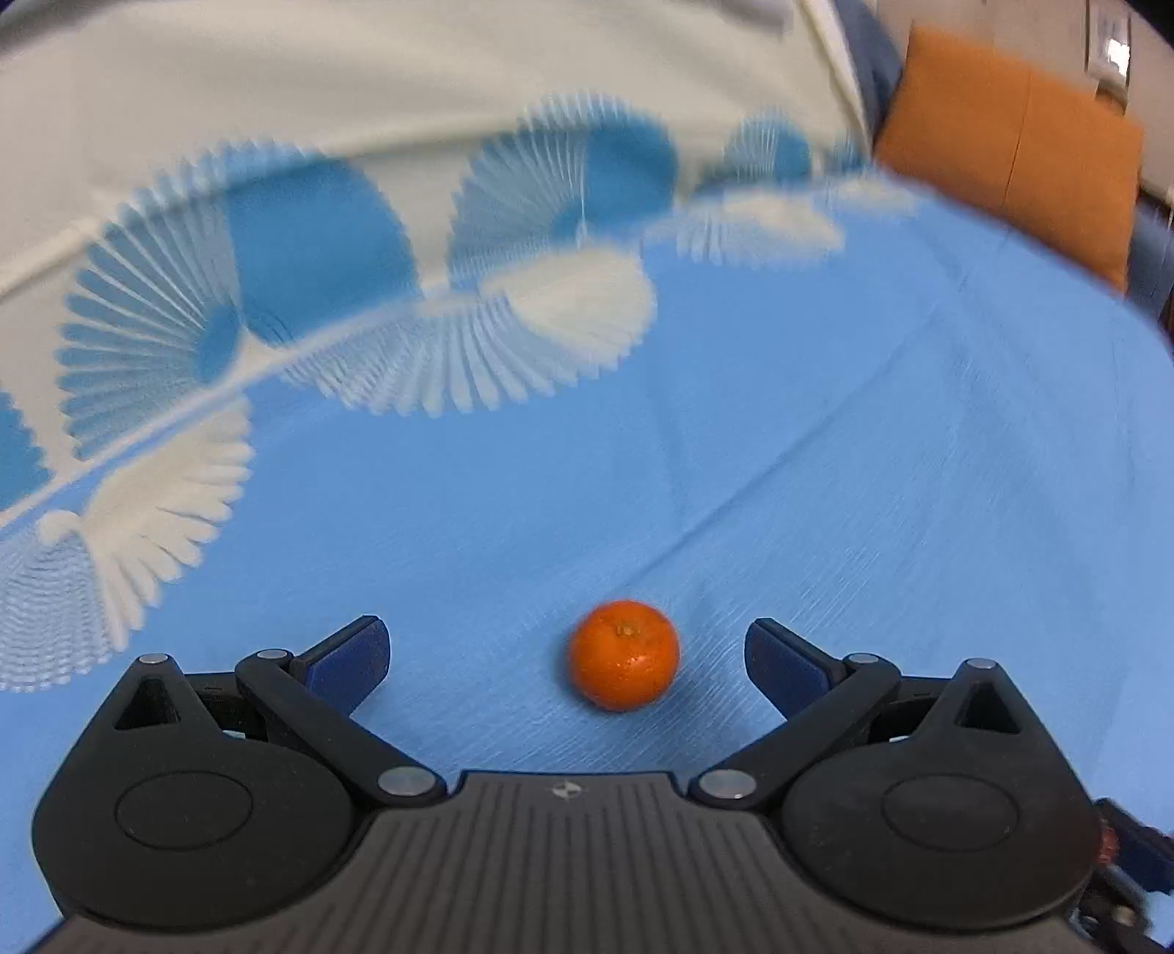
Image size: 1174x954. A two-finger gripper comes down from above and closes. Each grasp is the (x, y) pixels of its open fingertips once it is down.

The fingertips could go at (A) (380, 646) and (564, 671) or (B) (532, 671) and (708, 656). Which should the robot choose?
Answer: B

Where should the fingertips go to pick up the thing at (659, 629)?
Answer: [[538, 655], [705, 674]]

